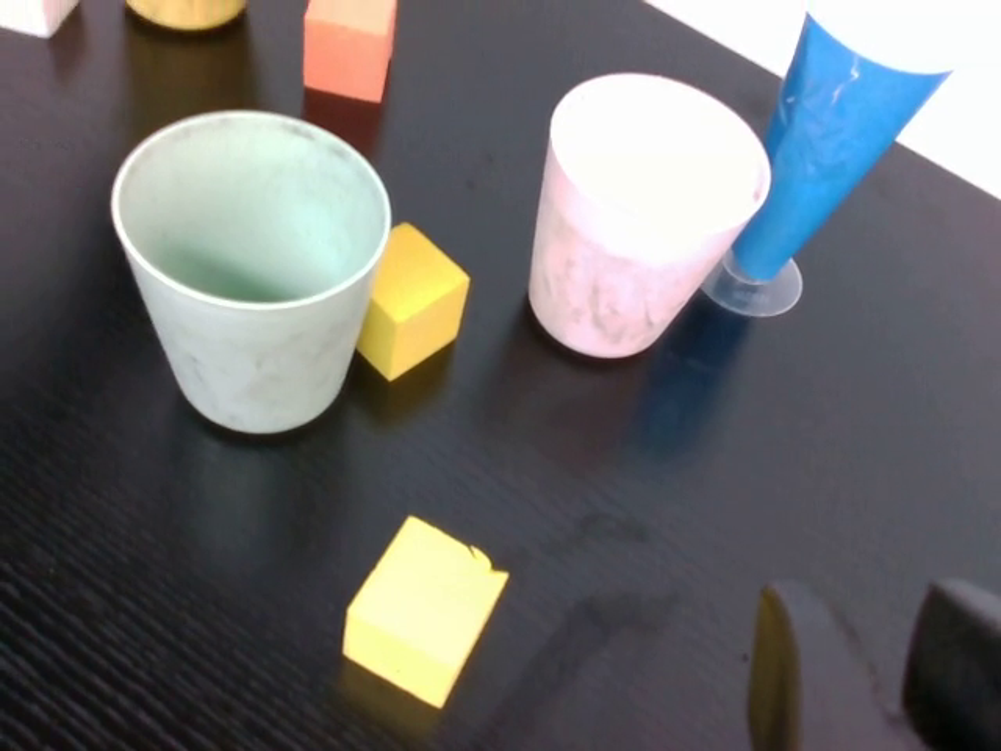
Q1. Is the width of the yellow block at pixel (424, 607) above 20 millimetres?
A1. Yes.

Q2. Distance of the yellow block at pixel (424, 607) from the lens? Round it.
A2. 11 inches.

